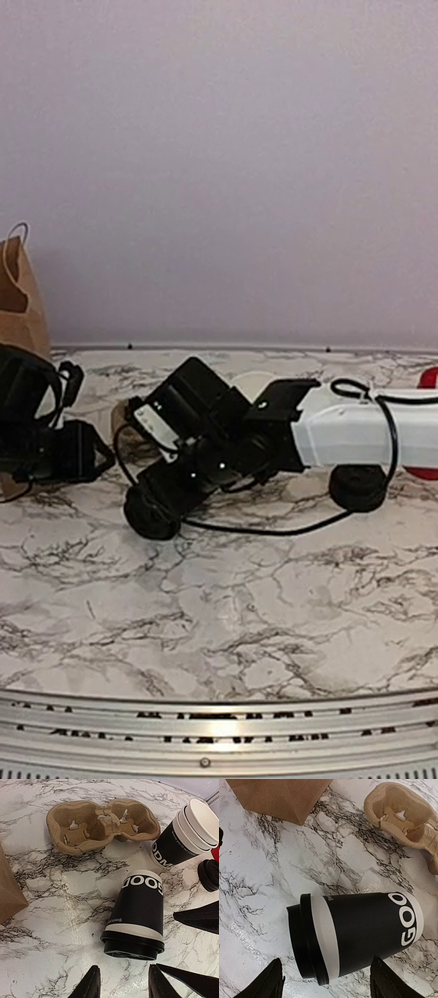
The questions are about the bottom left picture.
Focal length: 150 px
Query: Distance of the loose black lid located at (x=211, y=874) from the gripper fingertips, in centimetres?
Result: 35.2 cm
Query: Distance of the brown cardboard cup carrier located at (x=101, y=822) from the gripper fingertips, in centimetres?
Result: 22.8 cm
